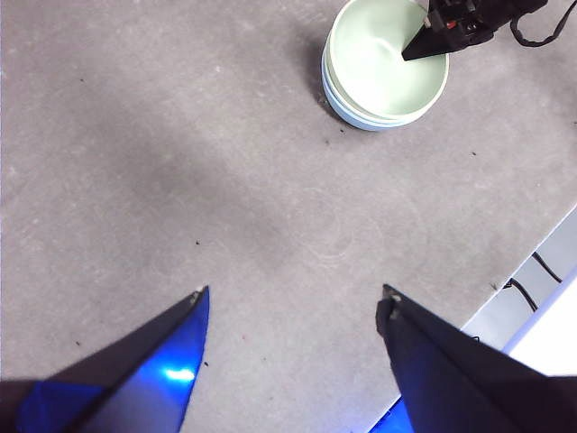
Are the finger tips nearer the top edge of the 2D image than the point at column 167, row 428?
yes
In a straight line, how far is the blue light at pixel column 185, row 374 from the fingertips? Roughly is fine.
5 cm
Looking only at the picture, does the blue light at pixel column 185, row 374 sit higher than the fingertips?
no
